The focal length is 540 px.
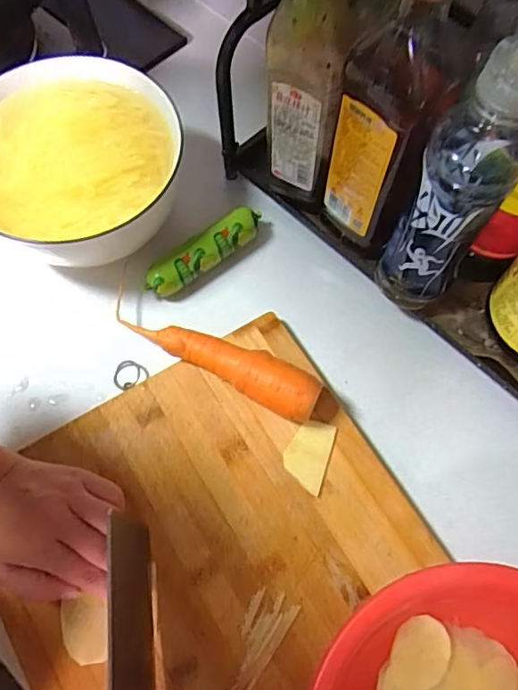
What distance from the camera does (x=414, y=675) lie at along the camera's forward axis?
1.181 feet

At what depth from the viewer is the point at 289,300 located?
1.718 ft

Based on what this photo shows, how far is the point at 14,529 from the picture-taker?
0.376 m

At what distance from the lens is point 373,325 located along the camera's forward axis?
507 millimetres

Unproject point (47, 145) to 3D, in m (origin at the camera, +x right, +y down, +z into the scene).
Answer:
(-0.195, -0.184, 0.510)

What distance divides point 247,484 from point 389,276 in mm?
218

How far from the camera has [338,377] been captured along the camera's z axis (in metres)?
0.488

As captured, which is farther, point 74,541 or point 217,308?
point 217,308

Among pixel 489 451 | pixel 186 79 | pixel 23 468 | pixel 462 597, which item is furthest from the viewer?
pixel 186 79

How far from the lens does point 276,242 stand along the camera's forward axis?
0.549 m

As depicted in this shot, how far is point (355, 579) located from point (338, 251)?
302 millimetres

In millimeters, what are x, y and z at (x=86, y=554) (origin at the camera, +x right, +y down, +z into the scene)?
(-120, 146, 373)

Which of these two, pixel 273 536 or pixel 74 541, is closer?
pixel 74 541

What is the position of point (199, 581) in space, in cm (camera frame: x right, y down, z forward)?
(-4.5, 18.0, 40.4)

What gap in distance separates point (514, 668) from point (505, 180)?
0.336m

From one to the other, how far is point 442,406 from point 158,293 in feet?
0.923

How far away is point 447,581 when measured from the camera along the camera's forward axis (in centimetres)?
34.6

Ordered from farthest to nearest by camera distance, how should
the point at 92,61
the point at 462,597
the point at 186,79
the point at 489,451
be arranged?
the point at 186,79 > the point at 92,61 > the point at 489,451 > the point at 462,597

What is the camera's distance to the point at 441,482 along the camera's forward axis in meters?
0.452

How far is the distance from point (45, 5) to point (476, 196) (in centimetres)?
54.9

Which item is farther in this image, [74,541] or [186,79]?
[186,79]

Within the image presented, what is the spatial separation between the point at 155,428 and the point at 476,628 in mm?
289

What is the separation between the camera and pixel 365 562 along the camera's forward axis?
410mm
